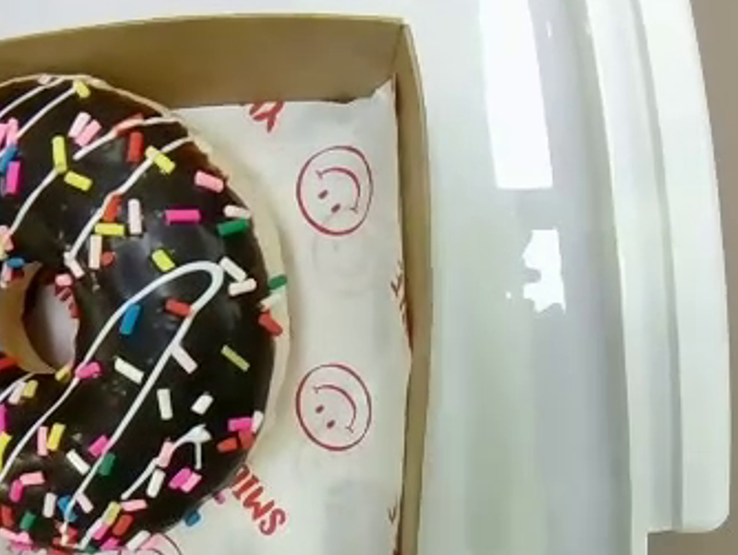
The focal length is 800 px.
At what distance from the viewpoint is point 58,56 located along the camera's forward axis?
14.1cm

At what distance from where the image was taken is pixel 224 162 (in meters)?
0.164

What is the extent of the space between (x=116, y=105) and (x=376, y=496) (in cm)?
9.5

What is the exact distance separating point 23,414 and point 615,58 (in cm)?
12.4

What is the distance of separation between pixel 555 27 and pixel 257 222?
0.233 feet

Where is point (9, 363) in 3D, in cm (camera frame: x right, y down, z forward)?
(-7.0, 1.6, 14.5)

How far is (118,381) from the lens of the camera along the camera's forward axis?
0.422 feet

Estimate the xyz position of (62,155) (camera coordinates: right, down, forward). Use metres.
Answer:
(-0.051, -0.022, 0.128)

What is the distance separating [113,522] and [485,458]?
0.249 feet

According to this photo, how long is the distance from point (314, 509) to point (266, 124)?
0.083m

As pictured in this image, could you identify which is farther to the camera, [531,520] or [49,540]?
[531,520]

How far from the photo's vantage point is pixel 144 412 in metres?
0.129

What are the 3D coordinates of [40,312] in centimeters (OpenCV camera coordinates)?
(-7.3, 0.7, 16.8)

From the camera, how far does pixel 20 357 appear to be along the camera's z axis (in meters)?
0.153

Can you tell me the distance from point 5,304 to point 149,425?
4.6cm

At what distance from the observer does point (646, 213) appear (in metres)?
0.133

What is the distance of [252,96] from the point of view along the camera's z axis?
15.9 centimetres

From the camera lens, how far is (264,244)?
0.161 m

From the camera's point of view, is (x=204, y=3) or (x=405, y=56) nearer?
(x=405, y=56)

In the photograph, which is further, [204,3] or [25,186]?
[204,3]

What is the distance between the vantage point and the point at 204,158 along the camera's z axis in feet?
0.441
